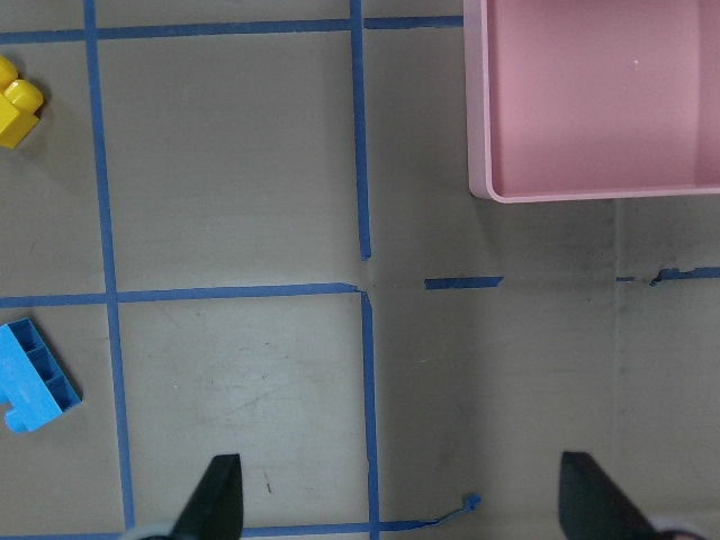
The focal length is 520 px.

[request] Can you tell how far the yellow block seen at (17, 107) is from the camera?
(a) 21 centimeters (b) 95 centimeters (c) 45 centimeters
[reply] c
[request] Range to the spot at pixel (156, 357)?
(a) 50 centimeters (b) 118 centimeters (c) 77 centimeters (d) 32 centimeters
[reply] a
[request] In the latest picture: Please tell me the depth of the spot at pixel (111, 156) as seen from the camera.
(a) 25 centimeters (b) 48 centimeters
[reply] b
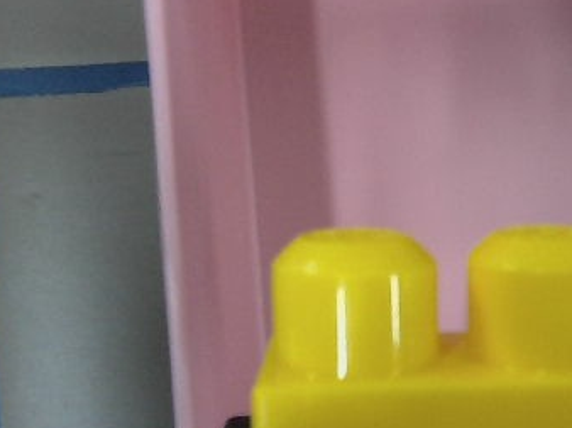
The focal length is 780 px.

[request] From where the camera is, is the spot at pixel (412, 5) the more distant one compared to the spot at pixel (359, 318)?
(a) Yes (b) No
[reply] a
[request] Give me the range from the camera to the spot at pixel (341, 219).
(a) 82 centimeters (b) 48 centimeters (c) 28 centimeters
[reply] c
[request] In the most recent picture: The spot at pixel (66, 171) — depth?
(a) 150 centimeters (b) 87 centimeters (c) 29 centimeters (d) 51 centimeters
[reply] c
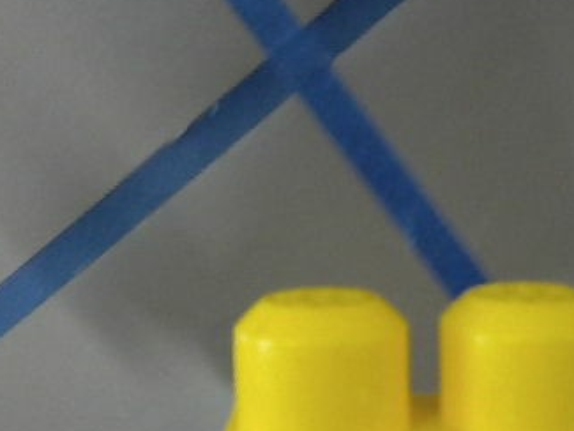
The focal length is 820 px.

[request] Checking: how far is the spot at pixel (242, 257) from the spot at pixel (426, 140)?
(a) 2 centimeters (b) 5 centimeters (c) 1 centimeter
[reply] b
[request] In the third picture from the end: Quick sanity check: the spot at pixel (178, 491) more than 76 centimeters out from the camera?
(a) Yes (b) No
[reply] b
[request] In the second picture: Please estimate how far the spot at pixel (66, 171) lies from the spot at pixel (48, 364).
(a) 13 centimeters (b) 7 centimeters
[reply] b
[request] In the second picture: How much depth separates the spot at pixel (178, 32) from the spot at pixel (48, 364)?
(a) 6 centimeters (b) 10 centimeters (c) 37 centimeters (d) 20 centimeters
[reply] b
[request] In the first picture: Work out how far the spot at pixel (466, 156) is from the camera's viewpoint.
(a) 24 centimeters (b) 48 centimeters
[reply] b
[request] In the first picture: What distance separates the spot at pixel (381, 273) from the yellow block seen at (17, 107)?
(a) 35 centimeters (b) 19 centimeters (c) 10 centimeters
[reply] a
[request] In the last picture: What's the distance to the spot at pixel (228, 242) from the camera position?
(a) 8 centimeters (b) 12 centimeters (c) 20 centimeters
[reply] c
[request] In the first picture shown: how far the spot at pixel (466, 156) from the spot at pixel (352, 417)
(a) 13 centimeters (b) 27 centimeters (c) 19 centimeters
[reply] b
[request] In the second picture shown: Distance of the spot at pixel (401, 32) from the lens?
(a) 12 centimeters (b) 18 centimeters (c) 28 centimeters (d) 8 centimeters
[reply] c
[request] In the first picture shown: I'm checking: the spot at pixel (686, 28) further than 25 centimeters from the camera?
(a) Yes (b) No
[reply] a
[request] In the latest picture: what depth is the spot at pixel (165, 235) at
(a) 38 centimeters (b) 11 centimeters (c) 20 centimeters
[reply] c
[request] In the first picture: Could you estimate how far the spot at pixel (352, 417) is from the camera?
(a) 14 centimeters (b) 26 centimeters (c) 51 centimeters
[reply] c
